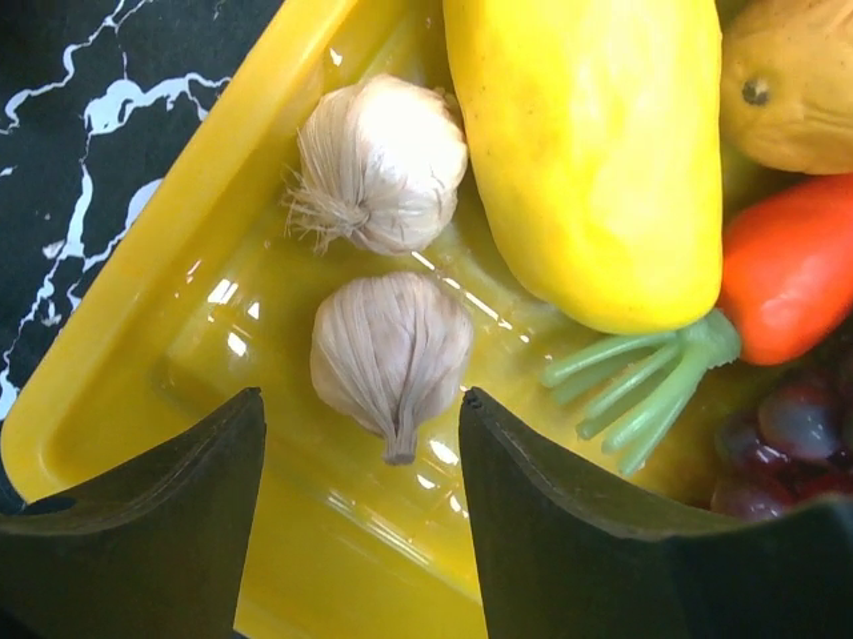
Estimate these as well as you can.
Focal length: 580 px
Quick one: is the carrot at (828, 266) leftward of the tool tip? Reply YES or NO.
NO

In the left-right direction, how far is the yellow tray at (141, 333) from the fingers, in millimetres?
48mm left

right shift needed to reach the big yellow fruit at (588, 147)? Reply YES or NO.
YES

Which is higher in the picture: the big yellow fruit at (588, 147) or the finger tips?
The big yellow fruit at (588, 147)

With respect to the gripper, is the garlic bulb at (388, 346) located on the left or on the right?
Right

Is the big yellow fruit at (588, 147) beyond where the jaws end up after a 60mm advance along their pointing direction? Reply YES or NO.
NO

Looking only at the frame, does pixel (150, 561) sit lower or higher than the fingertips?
Lower

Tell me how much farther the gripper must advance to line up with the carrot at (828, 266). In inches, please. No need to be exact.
Roughly 1in

